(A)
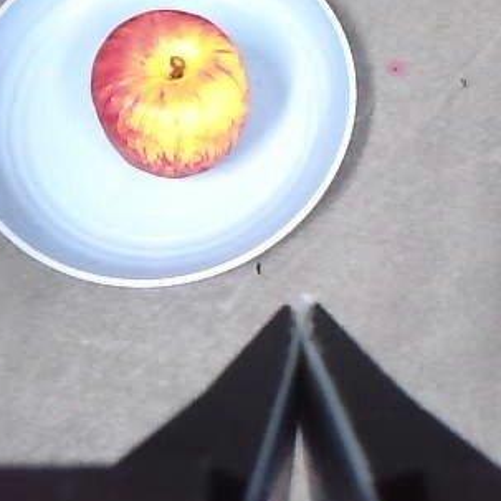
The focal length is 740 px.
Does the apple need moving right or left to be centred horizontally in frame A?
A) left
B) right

B

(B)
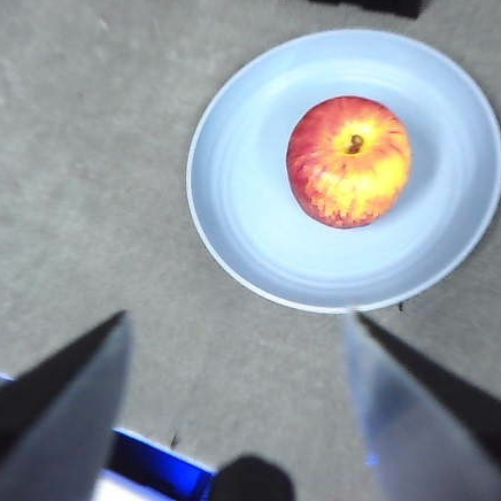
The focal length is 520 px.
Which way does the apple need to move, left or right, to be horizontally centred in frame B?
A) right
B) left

B

